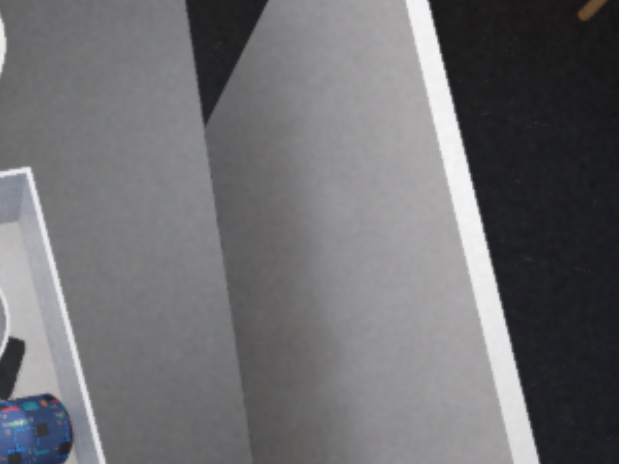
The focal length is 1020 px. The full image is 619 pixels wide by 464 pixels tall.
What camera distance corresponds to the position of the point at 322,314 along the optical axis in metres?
1.166

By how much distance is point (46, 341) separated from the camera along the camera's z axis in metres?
0.984

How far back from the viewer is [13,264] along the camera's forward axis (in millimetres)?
1003

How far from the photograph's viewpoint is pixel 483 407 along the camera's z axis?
0.861m

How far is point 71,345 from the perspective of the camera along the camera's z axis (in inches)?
34.33

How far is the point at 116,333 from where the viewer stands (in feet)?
3.331

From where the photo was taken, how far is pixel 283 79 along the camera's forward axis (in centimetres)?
126.0
